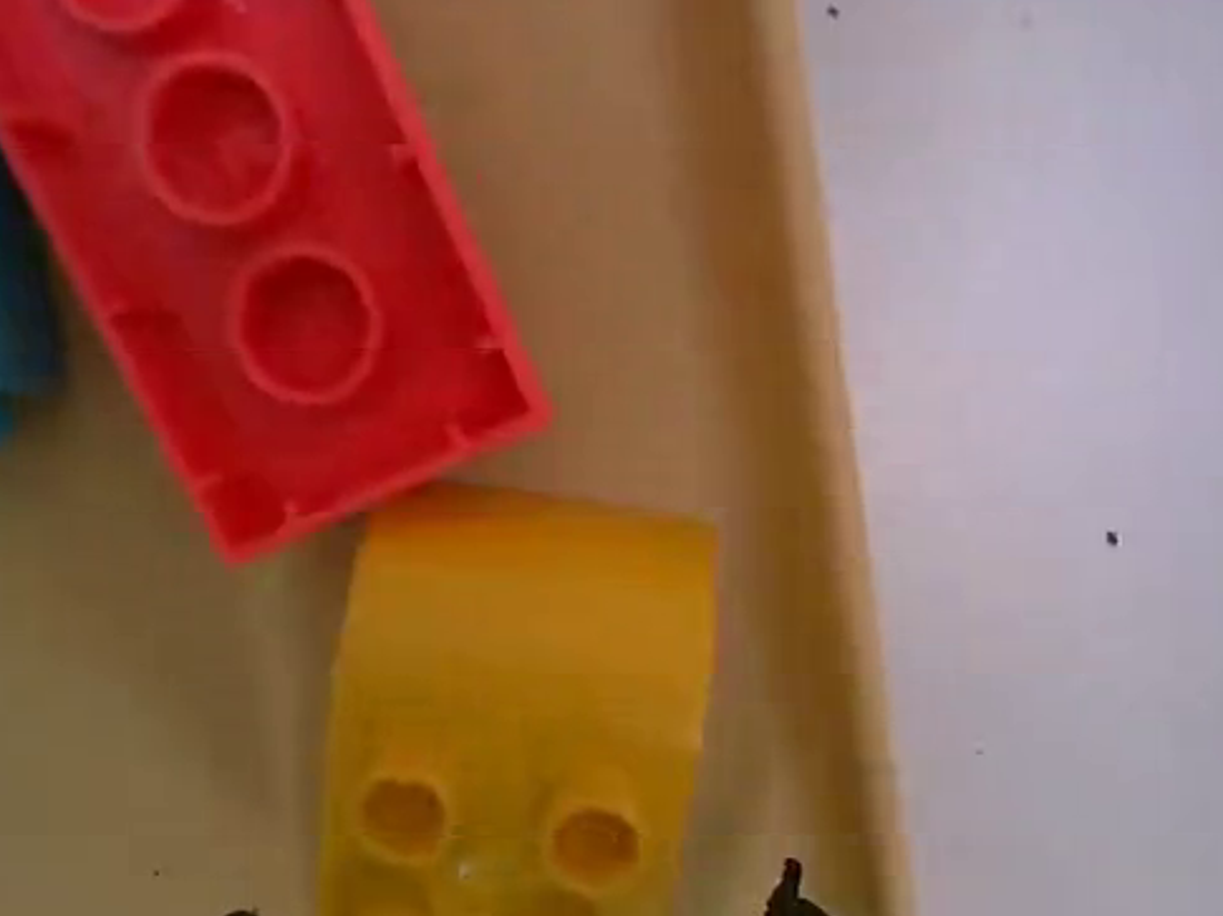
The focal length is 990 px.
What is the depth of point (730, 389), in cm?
9.3
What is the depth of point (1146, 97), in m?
0.087
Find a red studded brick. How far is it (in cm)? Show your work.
Position in the image: (404, 364)
Endpoints: (77, 281), (421, 116)
Span in the image = √((421 − 77)² + (281 − 116)²) = 382 px
Real span ≈ 3.2 cm
Distance = focal length × real span / span in the image = 990 × 3.2 / 382 = 8.3 cm
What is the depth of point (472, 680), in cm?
8.3
